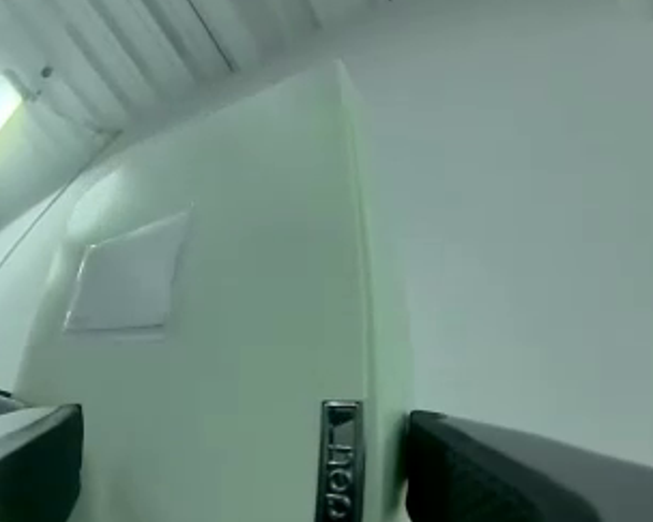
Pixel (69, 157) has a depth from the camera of 163.8 centimetres.
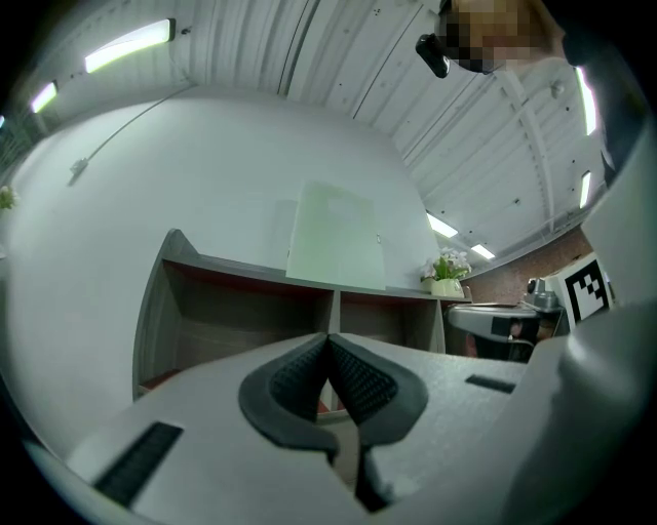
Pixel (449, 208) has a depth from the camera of 226.3 centimetres.
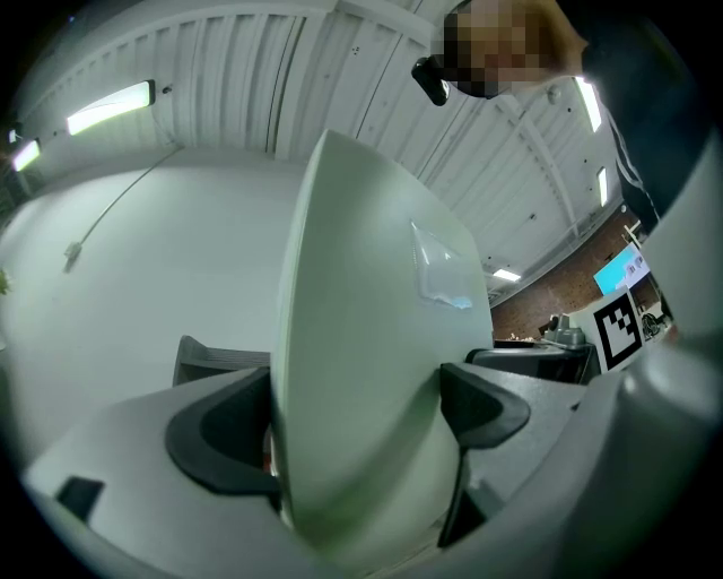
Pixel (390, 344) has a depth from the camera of 10.4 centimetres.
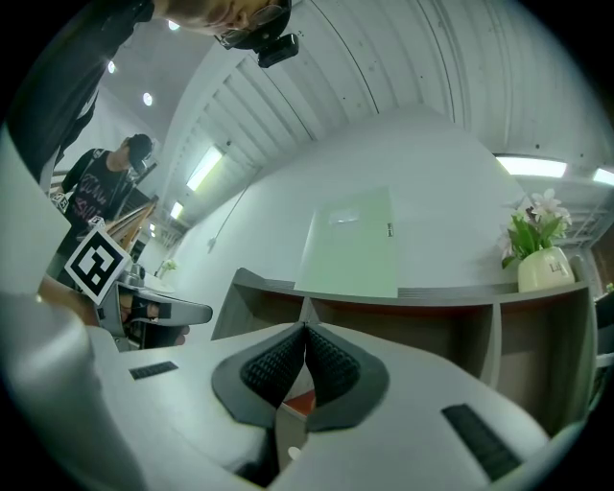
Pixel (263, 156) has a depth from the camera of 170.6 centimetres.
